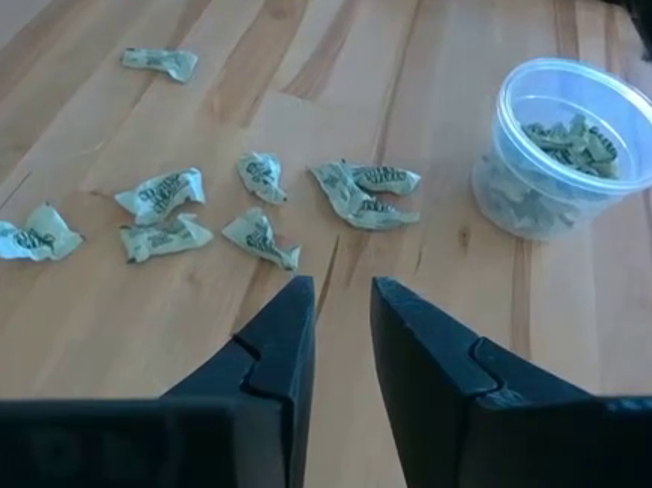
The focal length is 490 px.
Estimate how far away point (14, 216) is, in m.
0.303
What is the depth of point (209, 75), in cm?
39.3
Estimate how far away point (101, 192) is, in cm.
32.1
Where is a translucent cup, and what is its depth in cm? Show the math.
Pixel: (541, 198)
Endpoints: (547, 239), (605, 73)
Apparent span = sqrt((605 - 547)^2 + (239 - 73)^2) = 176 px
Physical span: about 11.4 cm
Depth = focal length * physical span / apparent span = 490 * 11.4 / 176 = 31.7 cm
